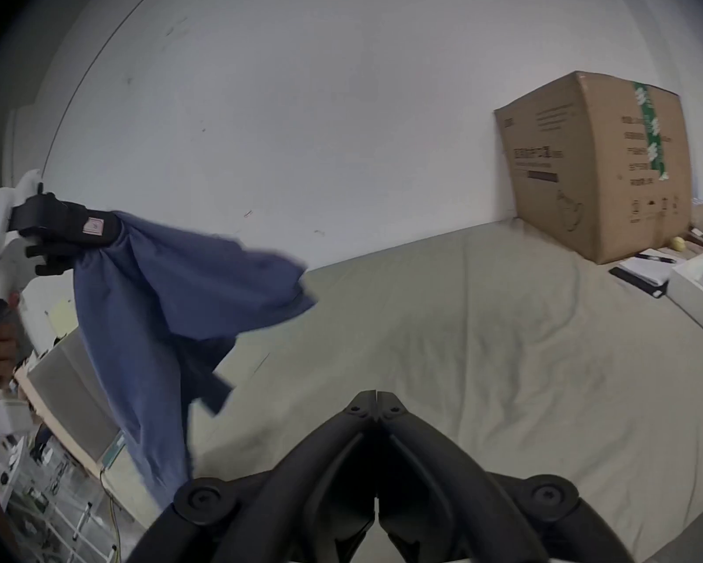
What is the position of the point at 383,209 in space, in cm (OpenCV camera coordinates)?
(13.7, -31.9, 107.8)

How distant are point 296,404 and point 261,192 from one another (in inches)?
40.42

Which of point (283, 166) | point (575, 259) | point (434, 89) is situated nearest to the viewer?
point (575, 259)

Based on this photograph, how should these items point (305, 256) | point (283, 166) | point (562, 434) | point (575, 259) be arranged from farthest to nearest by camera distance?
point (305, 256)
point (283, 166)
point (575, 259)
point (562, 434)

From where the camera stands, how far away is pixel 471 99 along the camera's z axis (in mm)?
796

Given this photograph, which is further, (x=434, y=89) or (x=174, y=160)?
(x=174, y=160)

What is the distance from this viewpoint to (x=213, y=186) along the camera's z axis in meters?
1.16

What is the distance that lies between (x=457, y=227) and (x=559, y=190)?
519 mm

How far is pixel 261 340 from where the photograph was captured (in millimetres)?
730

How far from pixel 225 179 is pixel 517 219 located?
1.42 metres

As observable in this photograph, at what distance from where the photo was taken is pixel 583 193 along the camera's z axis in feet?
1.41

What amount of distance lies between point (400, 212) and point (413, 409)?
89.5cm

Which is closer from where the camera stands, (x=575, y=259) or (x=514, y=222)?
(x=575, y=259)

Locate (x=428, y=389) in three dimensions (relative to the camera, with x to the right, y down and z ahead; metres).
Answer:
(0.121, 0.171, 0.359)

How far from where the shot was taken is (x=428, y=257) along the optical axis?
852 mm

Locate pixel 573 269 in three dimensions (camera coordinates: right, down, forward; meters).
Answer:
(0.548, -0.035, 0.455)

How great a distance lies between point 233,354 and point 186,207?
1.04m

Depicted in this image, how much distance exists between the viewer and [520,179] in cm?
80.0

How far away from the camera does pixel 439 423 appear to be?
29.4 cm

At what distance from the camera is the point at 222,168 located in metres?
1.11

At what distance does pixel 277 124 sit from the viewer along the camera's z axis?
986mm

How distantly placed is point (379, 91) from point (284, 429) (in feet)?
3.89
